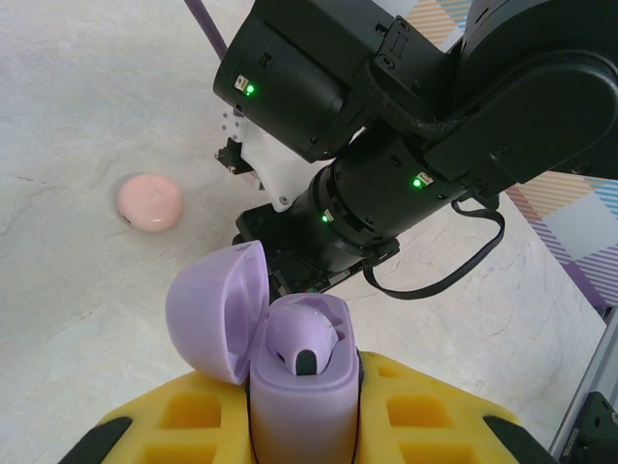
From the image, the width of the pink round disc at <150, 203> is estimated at 0.050 metres.
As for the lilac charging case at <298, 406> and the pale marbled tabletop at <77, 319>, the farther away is the pale marbled tabletop.
